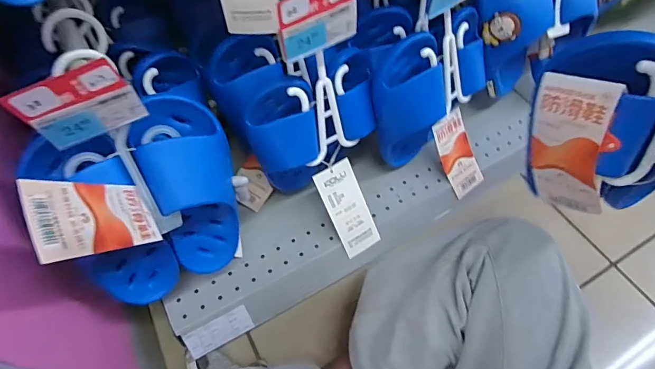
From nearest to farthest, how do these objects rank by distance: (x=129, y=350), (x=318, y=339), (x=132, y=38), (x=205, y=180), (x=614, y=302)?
(x=205, y=180) → (x=129, y=350) → (x=132, y=38) → (x=318, y=339) → (x=614, y=302)

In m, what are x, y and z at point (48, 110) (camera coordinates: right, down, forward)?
(-0.219, -0.058, 0.316)

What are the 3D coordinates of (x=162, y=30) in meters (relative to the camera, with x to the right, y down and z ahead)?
(-0.242, -0.225, 0.589)

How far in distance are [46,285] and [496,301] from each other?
0.488m

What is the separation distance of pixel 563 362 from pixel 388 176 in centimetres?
34.1

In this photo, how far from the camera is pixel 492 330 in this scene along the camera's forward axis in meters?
0.476

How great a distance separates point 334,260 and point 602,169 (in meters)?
0.370

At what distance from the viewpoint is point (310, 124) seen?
48.8cm

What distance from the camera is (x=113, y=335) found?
486 millimetres

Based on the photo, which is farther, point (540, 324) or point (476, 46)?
point (476, 46)

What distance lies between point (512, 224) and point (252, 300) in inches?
14.20

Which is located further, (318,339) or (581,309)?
(318,339)

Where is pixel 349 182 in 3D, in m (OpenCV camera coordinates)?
(0.032, -0.003, 0.582)

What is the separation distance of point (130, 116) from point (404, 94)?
33.2 centimetres

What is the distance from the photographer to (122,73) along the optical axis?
51.4cm

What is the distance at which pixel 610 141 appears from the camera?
12.31 inches

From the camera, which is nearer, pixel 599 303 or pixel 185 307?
pixel 185 307

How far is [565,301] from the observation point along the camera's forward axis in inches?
18.32

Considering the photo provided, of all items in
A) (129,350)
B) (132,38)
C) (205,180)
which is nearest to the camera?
(205,180)

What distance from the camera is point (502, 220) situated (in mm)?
506

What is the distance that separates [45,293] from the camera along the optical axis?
0.388 metres

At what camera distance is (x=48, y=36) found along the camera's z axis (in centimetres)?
39.8

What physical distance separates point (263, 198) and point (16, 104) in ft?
1.207
